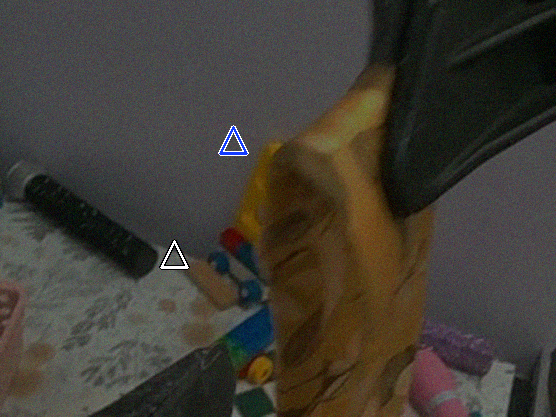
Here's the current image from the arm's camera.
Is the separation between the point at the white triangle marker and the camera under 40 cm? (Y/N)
N
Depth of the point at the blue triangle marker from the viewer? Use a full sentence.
From where the picture was taken, the point at the blue triangle marker is about 91.4 cm away.
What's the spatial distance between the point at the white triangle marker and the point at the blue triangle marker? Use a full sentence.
The point at the white triangle marker and the point at the blue triangle marker sit about 16.7 cm from each other.
